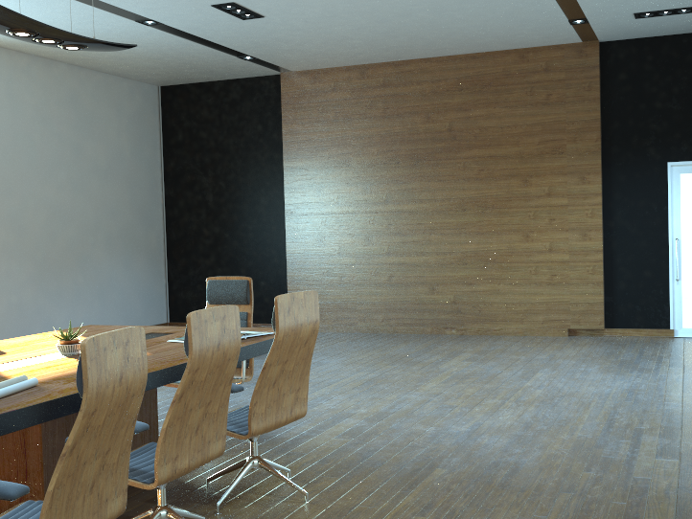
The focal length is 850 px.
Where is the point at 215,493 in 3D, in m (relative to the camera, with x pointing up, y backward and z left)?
(-1.30, -4.75, 0.73)

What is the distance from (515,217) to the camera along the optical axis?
10.9 meters

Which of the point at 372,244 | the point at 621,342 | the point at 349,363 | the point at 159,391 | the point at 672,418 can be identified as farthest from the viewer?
the point at 372,244

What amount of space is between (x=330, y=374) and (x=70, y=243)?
15.1 ft

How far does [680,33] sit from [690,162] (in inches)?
61.7

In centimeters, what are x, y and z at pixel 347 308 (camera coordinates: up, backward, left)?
(-69, -1192, -2)

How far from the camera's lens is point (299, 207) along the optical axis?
1215 cm

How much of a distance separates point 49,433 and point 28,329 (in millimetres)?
6619

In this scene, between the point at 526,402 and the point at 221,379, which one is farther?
the point at 526,402

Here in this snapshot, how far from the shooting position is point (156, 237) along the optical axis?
13.0m

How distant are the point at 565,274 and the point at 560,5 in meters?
3.51

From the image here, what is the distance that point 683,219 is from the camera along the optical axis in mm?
10268

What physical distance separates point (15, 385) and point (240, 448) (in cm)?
232

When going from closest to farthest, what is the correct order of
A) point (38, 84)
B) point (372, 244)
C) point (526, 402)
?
point (526, 402) < point (38, 84) < point (372, 244)

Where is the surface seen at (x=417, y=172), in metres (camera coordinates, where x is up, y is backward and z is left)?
(1.17, -11.44, -0.97)

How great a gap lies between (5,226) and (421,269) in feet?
17.1

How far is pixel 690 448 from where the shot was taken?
208 inches

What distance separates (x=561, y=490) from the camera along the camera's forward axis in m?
4.55

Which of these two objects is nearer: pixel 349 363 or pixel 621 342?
pixel 349 363

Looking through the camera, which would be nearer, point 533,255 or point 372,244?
point 533,255

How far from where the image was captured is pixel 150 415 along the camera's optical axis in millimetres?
5139

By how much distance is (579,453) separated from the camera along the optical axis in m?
5.27

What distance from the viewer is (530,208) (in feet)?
35.7
